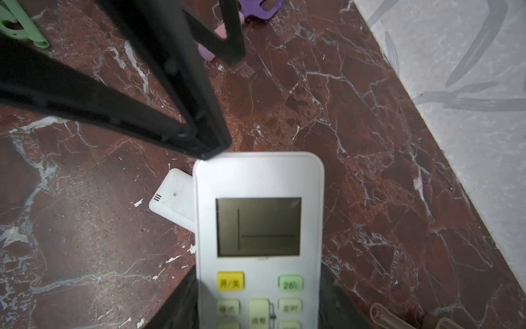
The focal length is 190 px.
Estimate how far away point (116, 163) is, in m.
0.226
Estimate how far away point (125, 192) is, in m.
0.221
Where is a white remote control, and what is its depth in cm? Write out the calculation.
Position in the image: (260, 192)
Edges: (196, 240), (321, 240)
Size in the image = 321 - 196 = 125 px
Actual size ≈ 5.3 cm
Depth = focal length * actual size / size in the image = 190 * 5.3 / 125 = 8.1 cm
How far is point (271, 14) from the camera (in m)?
0.344
